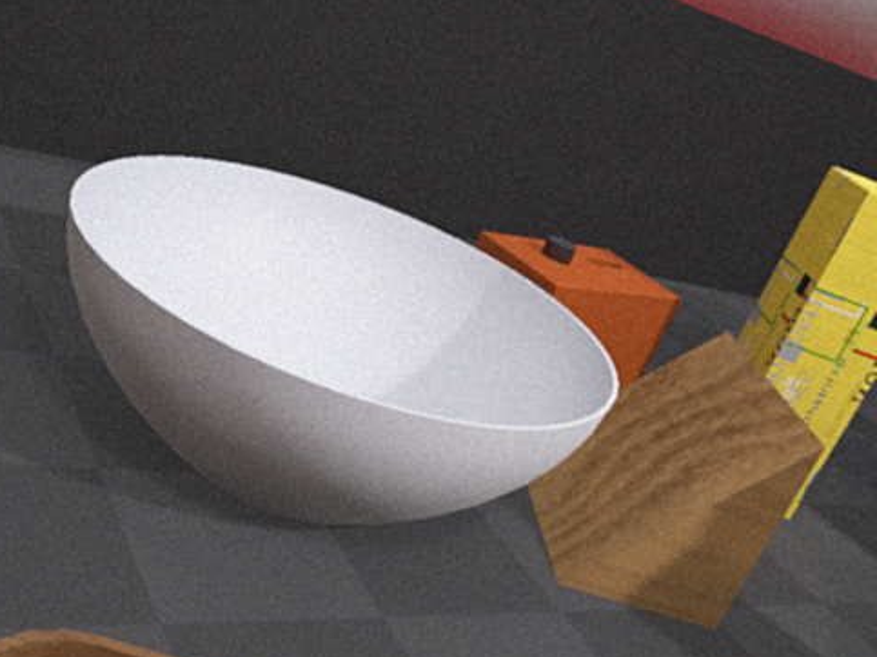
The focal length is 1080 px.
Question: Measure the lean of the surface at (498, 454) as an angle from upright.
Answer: 11 deg

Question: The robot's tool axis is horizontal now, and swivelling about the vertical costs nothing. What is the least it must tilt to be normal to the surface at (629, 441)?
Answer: 38 deg

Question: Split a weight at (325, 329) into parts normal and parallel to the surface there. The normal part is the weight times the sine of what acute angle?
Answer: 45 deg

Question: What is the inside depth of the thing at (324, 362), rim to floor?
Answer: 2.3 in

